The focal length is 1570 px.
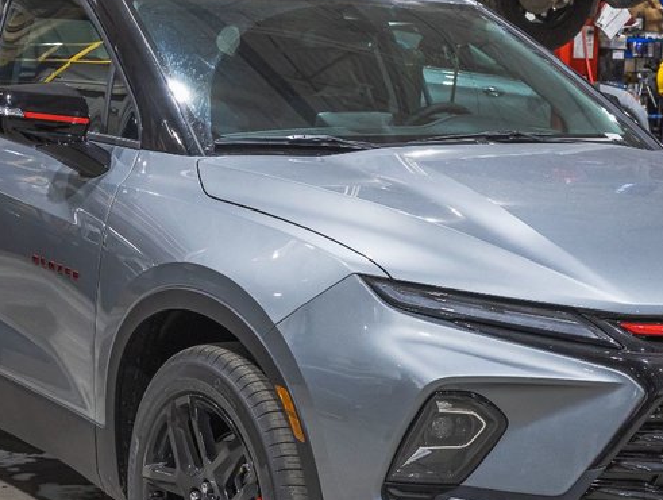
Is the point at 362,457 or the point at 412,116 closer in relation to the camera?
the point at 362,457

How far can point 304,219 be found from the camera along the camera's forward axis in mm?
3257

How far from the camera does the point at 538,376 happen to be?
2849mm

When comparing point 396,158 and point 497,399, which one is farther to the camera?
point 396,158

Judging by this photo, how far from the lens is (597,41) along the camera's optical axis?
15.6 m

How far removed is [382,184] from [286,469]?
687 mm

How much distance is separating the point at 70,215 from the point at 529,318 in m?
1.40

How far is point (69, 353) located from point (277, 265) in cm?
92

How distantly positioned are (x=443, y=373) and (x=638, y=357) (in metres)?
0.36

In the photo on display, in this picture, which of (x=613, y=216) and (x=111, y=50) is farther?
(x=111, y=50)

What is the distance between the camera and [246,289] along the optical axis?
323 centimetres

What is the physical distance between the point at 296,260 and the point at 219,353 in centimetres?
31

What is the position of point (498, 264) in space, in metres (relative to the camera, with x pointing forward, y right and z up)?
(3.02, 0.32, -0.03)

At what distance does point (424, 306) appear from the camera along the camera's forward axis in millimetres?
2970

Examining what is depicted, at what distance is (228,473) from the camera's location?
132 inches

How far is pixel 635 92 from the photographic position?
16.1 metres

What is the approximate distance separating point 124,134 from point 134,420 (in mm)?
707

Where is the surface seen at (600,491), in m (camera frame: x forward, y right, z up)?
(2.88, 0.50, -0.45)

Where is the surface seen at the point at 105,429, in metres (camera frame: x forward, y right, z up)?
(3.79, -0.55, -0.43)

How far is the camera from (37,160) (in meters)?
4.08

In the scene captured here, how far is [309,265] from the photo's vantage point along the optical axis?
10.3ft
